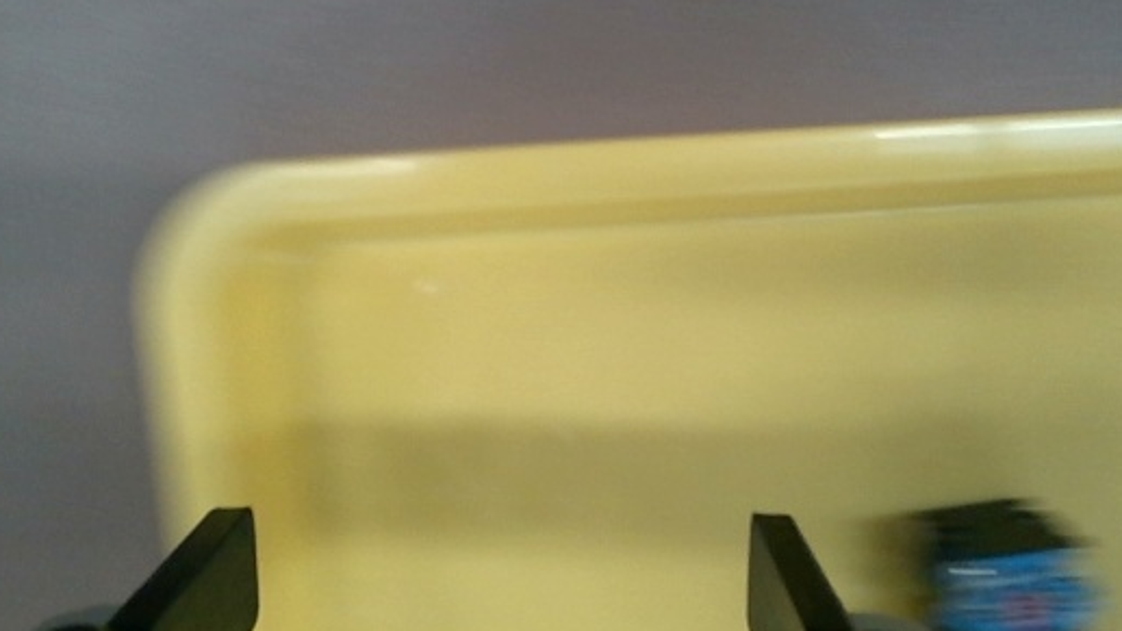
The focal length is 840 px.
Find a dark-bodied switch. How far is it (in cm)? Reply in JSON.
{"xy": [1008, 580], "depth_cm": 20.8}
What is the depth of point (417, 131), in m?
0.222
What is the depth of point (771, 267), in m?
0.228
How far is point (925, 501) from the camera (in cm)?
23.7
